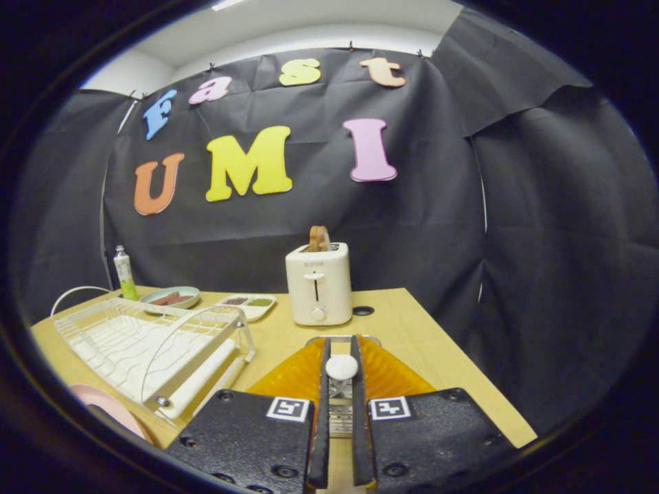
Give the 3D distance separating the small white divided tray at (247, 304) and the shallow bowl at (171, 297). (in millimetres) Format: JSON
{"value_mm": 296}
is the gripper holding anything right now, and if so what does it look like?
there's a small round white knob-like thing between the gripper's jaws, but it's not clear whether it's being held.
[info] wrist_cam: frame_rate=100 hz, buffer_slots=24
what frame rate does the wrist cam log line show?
the log line shows a frame rate of 100 hz.
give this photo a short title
robot gripper at a breakfast table
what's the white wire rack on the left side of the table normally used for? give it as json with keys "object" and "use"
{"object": "white wire rack", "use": "holding dishes while they drain and dry"}
